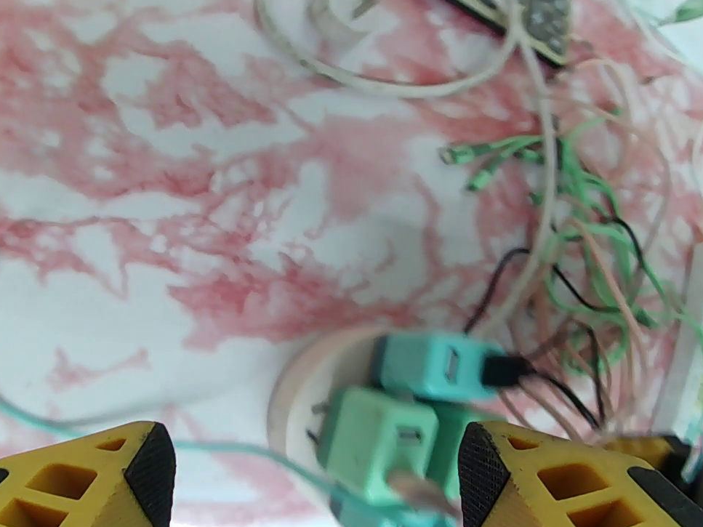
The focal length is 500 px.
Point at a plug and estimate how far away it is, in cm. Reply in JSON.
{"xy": [342, 8], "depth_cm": 24.7}
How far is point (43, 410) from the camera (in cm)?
18.6
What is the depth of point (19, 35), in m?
0.20
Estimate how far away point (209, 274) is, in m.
0.23
